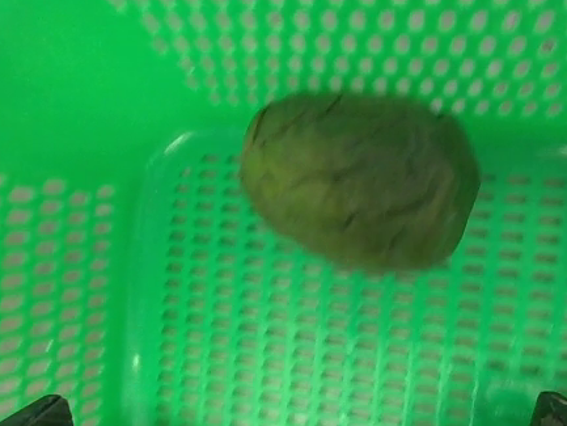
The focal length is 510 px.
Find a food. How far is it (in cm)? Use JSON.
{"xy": [364, 178], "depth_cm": 14.0}
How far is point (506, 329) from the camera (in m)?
0.184
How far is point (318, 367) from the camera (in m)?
0.201
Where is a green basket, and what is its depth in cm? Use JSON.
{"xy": [70, 74], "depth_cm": 15.6}
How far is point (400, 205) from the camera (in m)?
0.137
